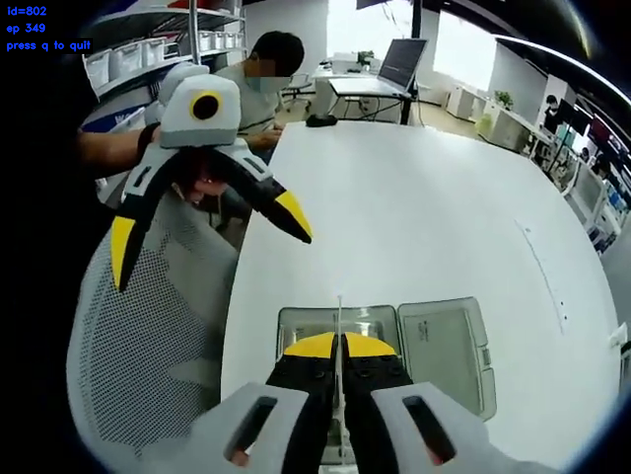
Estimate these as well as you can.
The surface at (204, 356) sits 7.9 inches from the camera.
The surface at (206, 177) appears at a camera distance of 7.4 inches.
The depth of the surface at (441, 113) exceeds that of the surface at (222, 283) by 126.0 inches.
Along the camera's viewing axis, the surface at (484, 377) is 6.1 inches out.
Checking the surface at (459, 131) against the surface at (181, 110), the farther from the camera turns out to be the surface at (459, 131).
